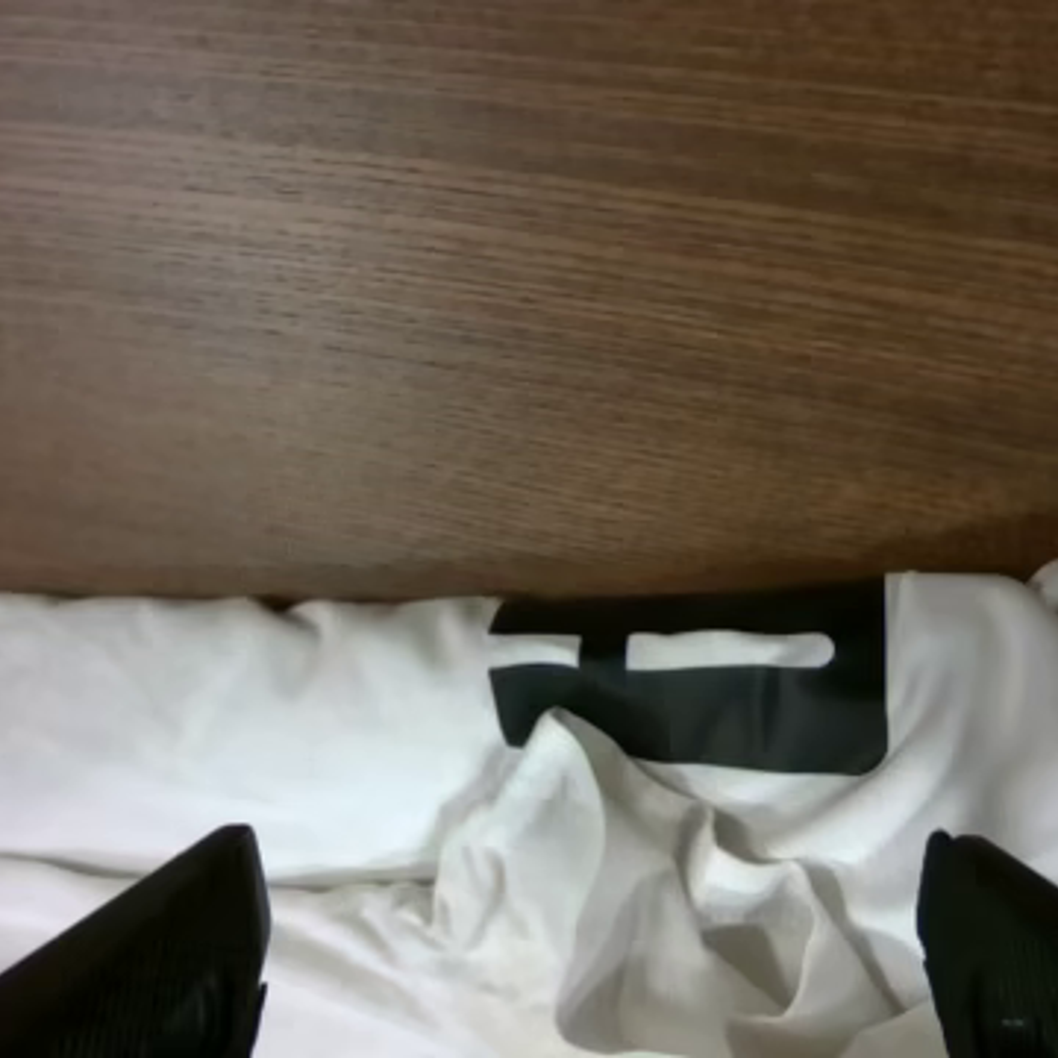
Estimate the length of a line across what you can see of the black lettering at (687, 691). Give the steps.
Physical size: about 3.6 cm
Edges: (685, 598), (689, 763)
Apparent size = sqrt((689 - 685)^2 + (763 - 598)^2) = 165 px
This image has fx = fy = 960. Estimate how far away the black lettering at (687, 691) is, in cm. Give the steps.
Depth = focal length * physical size / apparent size = 960 * 3.6 / 165 = 20.9 cm
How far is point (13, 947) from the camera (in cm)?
28.5
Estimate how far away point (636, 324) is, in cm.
20.9
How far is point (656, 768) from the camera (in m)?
0.214
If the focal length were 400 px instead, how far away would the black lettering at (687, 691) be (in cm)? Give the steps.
Depth = focal length * physical size / apparent size = 400 * 3.6 / 165 = 8.7 cm
